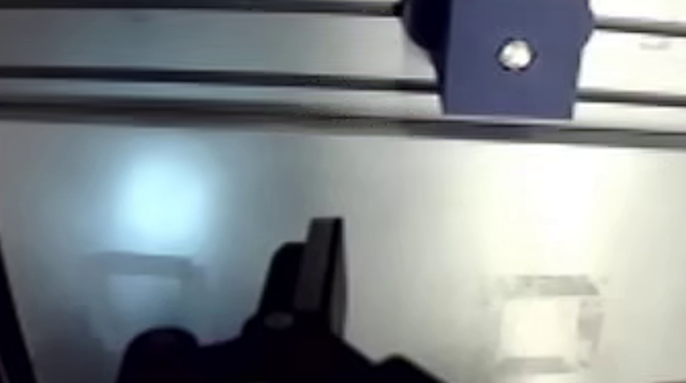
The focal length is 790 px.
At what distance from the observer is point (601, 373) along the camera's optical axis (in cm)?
60.6

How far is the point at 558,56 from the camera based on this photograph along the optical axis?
410mm

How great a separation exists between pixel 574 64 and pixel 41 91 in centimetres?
34.7

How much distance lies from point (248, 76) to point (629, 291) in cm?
32.0

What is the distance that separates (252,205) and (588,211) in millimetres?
232

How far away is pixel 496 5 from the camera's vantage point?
39.8 centimetres

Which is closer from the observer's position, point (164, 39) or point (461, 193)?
point (164, 39)

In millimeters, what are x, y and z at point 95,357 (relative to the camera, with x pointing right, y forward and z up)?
(-204, 614, -137)

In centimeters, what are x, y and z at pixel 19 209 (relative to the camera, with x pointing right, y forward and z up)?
(-23.8, 54.4, -1.6)

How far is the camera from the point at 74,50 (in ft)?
1.619

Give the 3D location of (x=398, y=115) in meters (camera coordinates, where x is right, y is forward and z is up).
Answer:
(0.036, 0.510, 0.049)

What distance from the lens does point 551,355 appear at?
1.951 feet

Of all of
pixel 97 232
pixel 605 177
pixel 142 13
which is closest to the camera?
pixel 142 13

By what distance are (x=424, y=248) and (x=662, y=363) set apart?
0.234m

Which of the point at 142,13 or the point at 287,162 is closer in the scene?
the point at 142,13

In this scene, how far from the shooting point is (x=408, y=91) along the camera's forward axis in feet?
1.647

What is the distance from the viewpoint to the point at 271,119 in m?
0.510

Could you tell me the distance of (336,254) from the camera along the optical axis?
0.155m

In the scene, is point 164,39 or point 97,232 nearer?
point 164,39

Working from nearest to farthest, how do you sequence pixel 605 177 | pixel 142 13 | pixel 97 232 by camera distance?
pixel 142 13, pixel 605 177, pixel 97 232

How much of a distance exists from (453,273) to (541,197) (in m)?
0.085

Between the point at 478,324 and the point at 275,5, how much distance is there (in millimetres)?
279

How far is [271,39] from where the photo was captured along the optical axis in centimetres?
48.6
